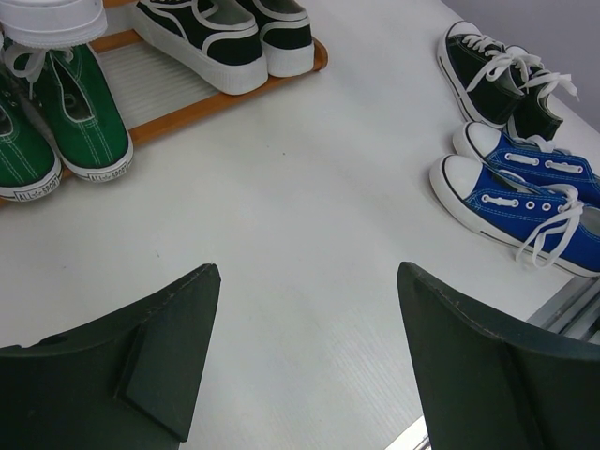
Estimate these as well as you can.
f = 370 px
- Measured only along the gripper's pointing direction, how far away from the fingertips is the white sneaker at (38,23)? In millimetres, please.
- 193 mm.
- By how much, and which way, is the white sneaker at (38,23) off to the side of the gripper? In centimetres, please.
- Left: 19.3 cm.
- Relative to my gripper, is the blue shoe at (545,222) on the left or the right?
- Right.
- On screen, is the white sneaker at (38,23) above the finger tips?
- Yes.
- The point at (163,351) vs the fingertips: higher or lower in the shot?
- Lower.
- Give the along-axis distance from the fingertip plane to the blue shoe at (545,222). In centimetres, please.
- 20.0 cm.
